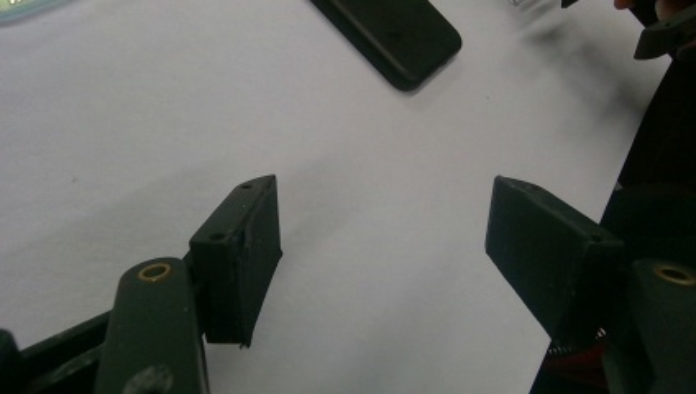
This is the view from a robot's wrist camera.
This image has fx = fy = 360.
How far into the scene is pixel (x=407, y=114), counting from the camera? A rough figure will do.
About 20 centimetres.

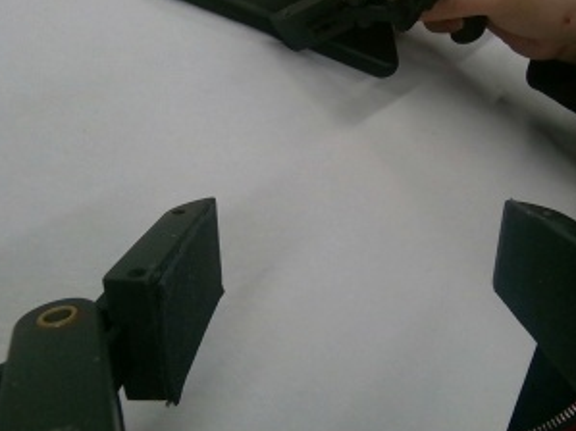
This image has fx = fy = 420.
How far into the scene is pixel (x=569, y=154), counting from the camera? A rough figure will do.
About 32 centimetres.

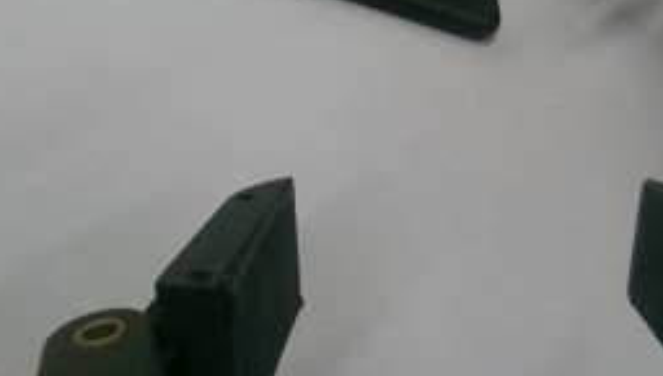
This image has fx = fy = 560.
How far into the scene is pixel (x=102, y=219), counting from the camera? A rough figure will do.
About 16 centimetres.

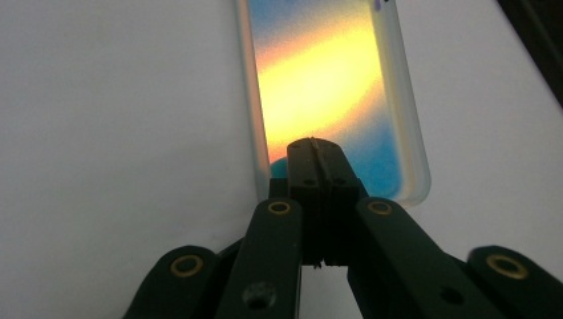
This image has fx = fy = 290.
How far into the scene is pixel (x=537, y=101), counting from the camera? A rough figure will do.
About 17 centimetres.

